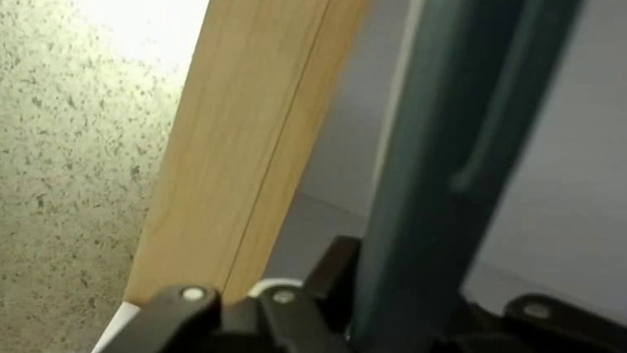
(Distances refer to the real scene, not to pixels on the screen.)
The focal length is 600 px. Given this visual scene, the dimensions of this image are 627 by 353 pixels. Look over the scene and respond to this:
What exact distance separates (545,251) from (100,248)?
1.489ft

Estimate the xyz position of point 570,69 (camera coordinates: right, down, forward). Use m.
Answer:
(0.210, -0.087, 0.531)

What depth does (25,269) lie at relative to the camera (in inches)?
25.79

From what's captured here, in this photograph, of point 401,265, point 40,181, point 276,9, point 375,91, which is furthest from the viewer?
point 40,181

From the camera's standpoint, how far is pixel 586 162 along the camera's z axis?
55.4 cm

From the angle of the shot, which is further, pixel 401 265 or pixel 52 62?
pixel 52 62

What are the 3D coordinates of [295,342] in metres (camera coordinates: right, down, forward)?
(-0.003, 0.029, 0.104)

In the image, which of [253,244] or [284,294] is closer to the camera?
[284,294]

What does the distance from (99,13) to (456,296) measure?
54.8 centimetres

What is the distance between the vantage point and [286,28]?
275mm

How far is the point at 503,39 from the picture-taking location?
0.080 meters

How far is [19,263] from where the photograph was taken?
653 mm

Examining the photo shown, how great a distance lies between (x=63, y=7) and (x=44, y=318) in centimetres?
35.6

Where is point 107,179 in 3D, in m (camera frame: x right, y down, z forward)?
(-0.219, 0.003, 0.623)

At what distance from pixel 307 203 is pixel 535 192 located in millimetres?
202

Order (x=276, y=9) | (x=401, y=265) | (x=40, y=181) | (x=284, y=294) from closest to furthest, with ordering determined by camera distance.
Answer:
1. (x=401, y=265)
2. (x=284, y=294)
3. (x=276, y=9)
4. (x=40, y=181)

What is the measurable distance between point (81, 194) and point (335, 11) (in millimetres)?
449

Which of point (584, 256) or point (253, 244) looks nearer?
point (253, 244)

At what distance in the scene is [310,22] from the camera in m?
0.274

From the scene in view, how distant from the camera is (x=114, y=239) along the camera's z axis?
0.647m

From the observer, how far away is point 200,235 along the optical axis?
308 millimetres

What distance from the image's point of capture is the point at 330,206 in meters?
0.568

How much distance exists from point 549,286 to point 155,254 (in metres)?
0.418
